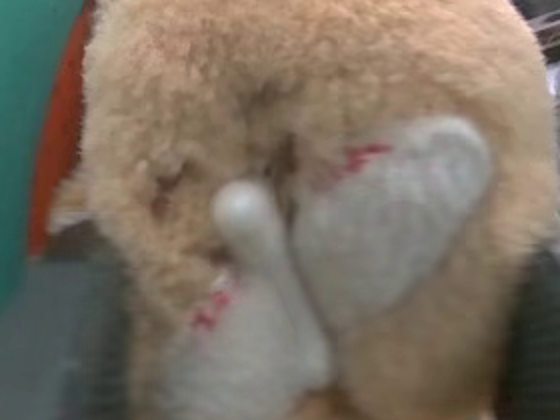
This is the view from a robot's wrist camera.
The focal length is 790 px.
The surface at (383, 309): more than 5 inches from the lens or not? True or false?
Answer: False.
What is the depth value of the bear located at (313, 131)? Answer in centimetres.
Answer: The camera is 8.3 centimetres from the bear located at (313, 131).
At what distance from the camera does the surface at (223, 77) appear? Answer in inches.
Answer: About 3.3 inches.
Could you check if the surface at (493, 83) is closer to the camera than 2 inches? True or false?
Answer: False.
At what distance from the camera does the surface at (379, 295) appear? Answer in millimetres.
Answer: 85 millimetres.
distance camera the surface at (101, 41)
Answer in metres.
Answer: The camera is 0.088 metres from the surface at (101, 41).
